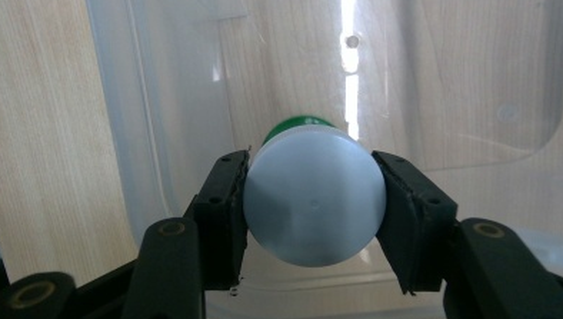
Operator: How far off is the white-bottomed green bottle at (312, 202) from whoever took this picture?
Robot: about 83 mm
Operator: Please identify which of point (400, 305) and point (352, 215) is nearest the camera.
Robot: point (352, 215)
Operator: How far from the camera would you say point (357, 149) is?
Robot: about 83 mm
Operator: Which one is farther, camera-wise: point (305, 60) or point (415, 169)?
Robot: point (305, 60)
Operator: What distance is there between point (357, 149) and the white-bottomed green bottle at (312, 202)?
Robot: about 19 mm
